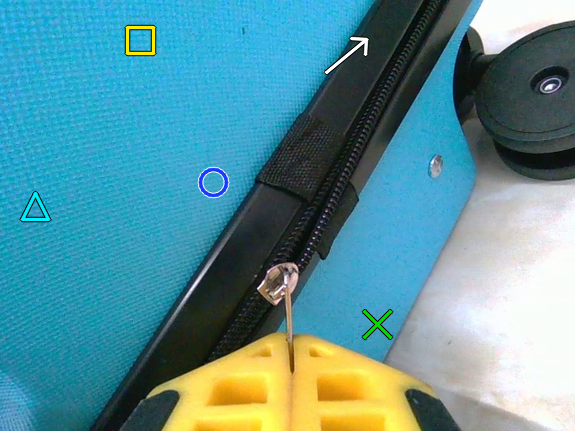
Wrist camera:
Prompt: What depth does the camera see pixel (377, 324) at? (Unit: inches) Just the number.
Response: 6.1

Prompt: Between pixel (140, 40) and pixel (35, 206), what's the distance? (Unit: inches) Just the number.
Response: 1.5

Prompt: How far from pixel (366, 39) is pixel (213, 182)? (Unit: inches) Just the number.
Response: 2.4

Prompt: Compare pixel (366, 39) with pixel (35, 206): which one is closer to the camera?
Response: pixel (35, 206)

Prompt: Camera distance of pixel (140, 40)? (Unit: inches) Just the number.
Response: 2.8

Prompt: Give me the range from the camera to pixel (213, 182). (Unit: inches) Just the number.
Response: 3.4

